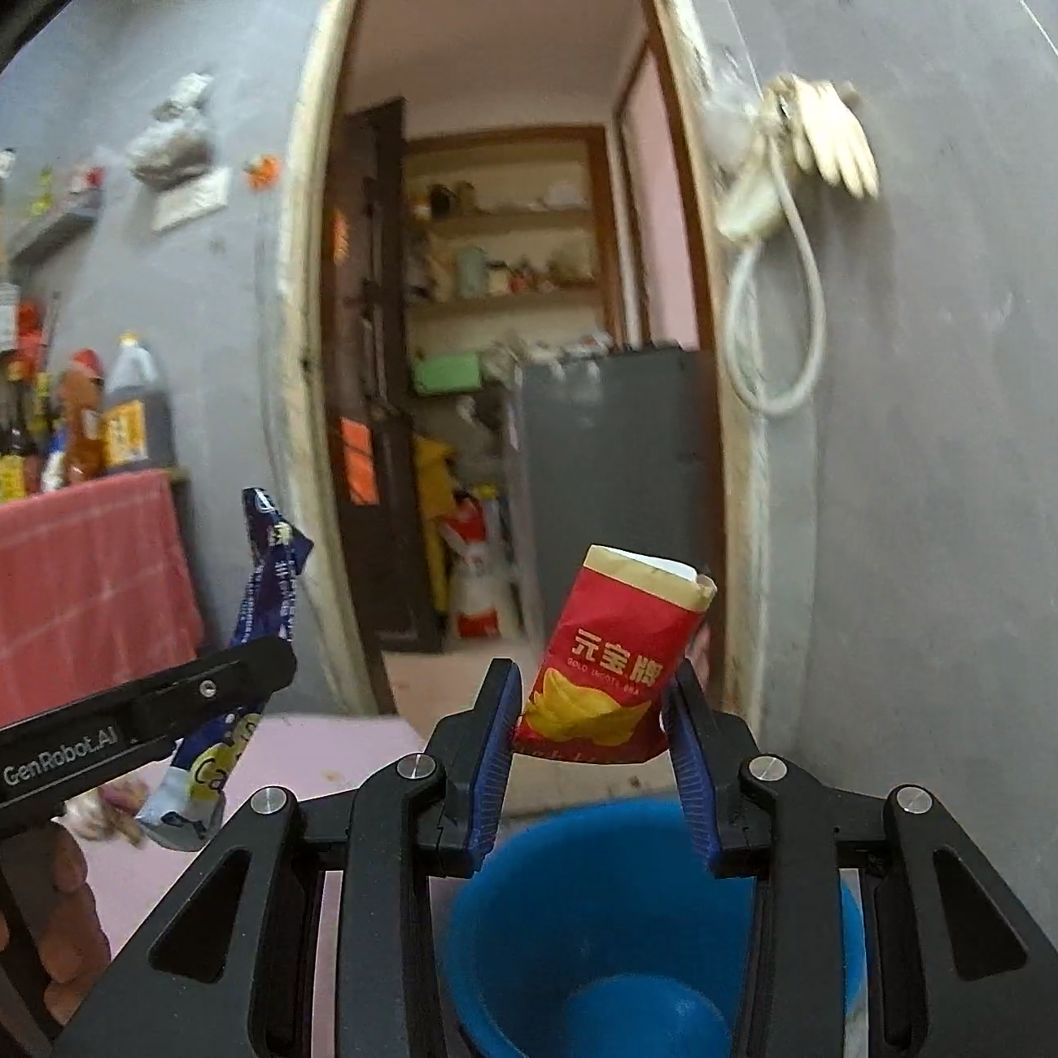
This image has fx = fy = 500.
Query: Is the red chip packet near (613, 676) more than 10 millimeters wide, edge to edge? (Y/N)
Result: Y.
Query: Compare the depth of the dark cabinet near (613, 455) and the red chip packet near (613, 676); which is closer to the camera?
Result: The red chip packet.
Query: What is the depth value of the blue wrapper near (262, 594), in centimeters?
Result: 14.5 centimeters.
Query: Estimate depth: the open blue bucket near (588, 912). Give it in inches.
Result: 14.4 inches.
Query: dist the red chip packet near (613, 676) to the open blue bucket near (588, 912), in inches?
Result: 16.4 inches.
